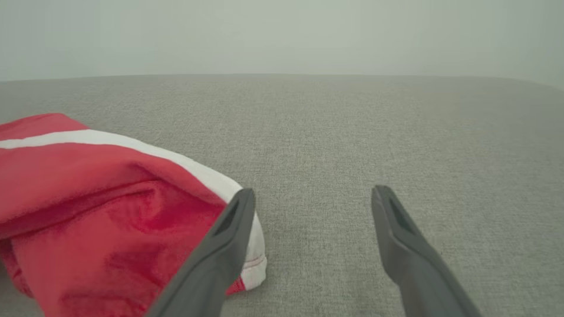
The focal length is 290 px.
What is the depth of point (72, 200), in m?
0.128
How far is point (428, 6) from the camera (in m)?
0.516
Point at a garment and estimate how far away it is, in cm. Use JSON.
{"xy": [92, 207], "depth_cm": 13.0}
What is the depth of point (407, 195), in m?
0.209
